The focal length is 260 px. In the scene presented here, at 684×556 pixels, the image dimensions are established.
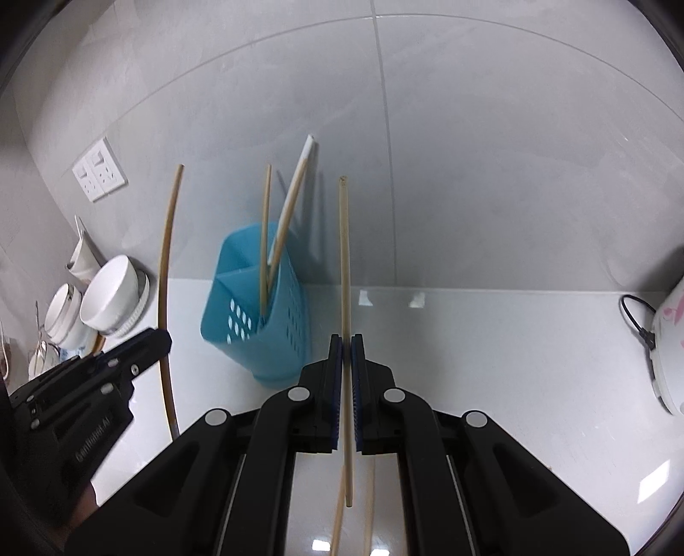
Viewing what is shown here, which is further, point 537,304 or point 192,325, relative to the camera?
point 192,325

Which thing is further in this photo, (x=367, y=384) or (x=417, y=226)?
(x=417, y=226)

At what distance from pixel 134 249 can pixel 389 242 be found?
491 millimetres

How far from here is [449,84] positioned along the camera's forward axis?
155 mm

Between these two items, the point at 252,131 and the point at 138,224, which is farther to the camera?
the point at 138,224

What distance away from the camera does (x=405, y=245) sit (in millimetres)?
304

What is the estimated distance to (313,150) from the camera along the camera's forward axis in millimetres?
226

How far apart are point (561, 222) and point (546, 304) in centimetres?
14.0

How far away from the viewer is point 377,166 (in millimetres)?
231

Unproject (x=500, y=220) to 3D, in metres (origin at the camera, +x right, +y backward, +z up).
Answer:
(0.166, -0.249, 0.065)

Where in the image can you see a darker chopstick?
(165, 274)

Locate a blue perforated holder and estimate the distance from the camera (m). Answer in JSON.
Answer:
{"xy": [274, 338], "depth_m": 0.226}

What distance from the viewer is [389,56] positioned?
14.7 centimetres

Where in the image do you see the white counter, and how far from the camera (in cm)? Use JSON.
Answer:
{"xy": [492, 342], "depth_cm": 29.5}

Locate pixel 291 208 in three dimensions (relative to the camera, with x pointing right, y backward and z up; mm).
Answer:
(-54, -239, 67)

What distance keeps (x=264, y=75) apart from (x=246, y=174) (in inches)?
4.46

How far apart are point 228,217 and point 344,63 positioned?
23.4 centimetres

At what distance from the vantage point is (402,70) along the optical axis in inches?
6.10

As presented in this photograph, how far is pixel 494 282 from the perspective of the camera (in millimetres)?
326

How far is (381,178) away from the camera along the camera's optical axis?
9.45 inches

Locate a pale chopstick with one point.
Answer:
[344, 274]
